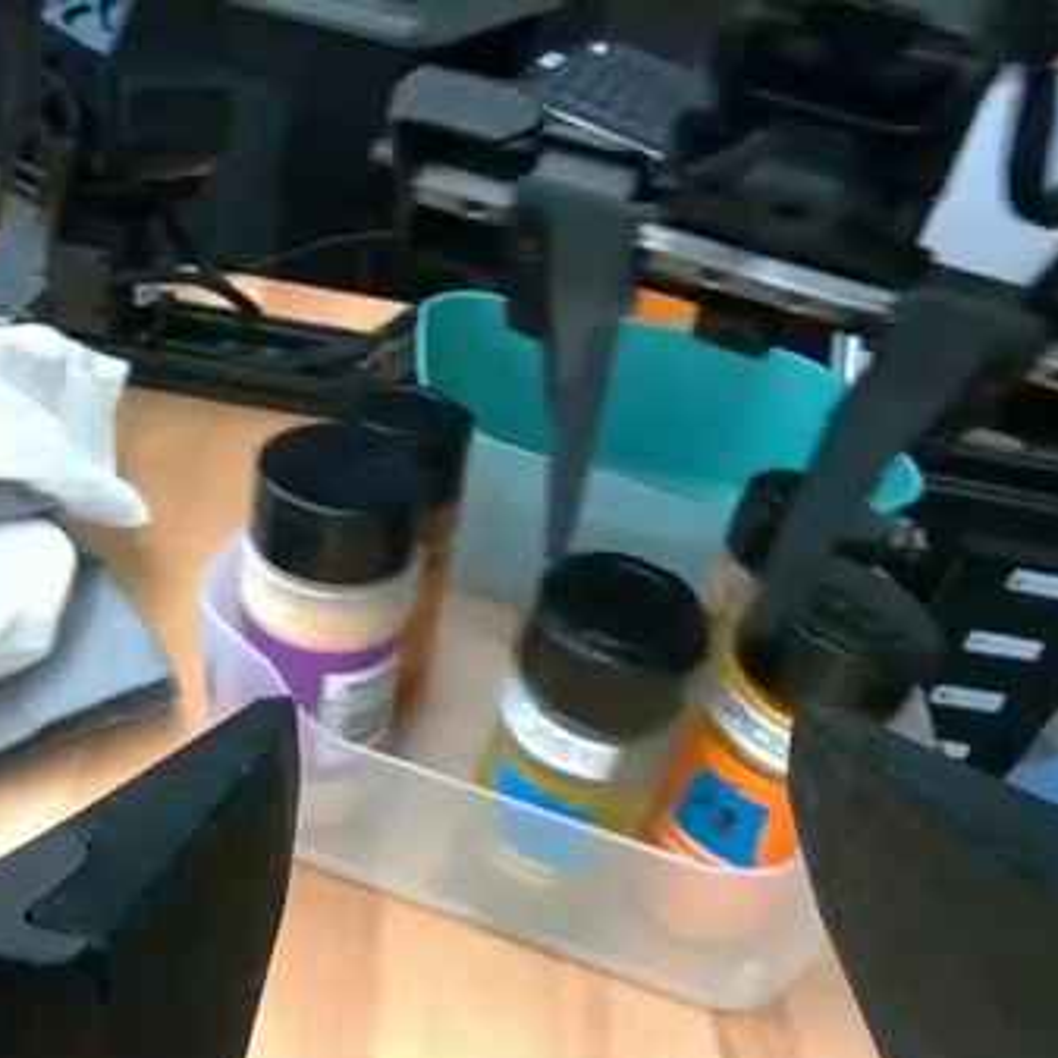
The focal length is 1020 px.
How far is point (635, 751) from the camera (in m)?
0.24
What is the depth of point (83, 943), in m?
0.06
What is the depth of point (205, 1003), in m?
0.08
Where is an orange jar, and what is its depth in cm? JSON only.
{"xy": [852, 654], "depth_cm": 23.3}
